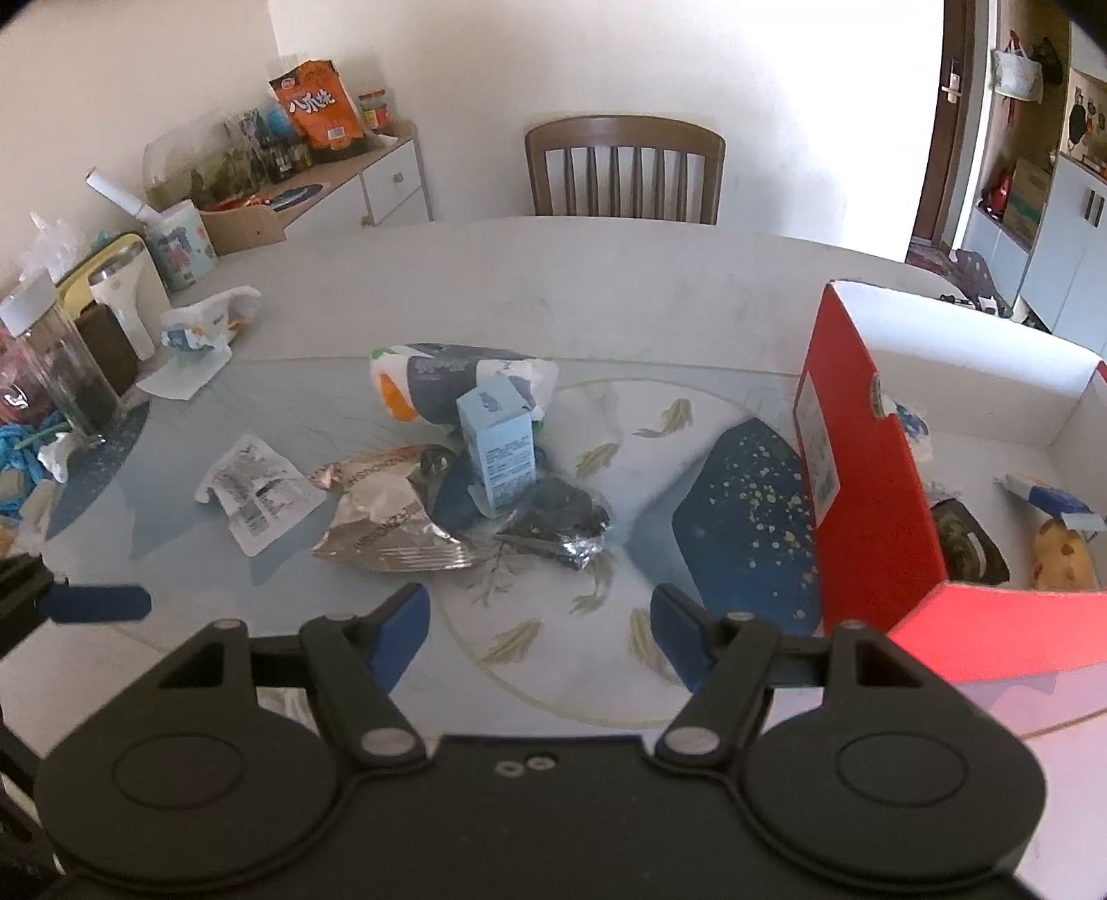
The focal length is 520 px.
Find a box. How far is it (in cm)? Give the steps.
Pixel: (493, 410)
Endpoints: (469, 452), (532, 435)
Apparent size = sqrt((532 - 469)^2 + (452 - 435)^2) = 65 px
True size: about 3.4 cm
Distance from the camera = focal length * true size / apparent size = 520 * 3.4 / 65 = 27.2 cm
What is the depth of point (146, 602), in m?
0.179
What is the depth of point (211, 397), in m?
0.420
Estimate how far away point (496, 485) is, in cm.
28.3
